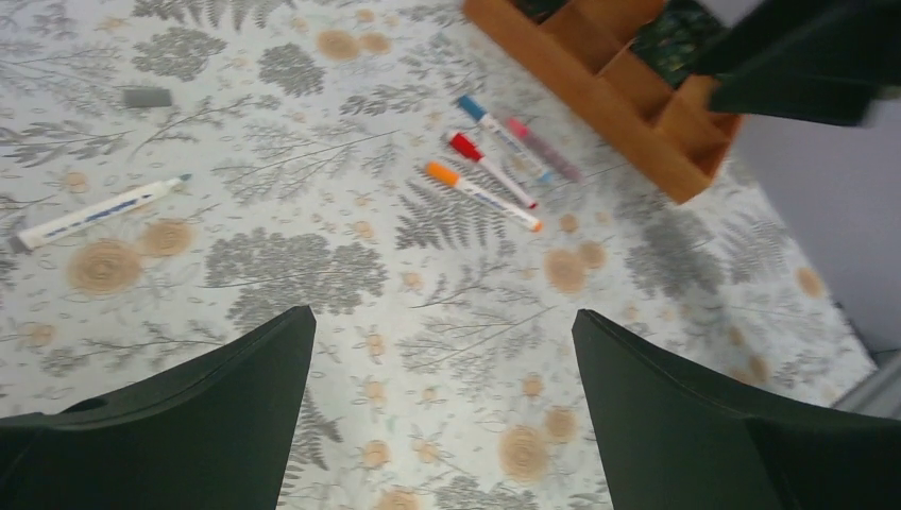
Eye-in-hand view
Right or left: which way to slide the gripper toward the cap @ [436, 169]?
Left

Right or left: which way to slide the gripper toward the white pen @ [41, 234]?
Left

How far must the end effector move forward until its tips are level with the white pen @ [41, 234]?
12.0 centimeters

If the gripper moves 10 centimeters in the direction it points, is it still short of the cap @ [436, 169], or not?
Yes

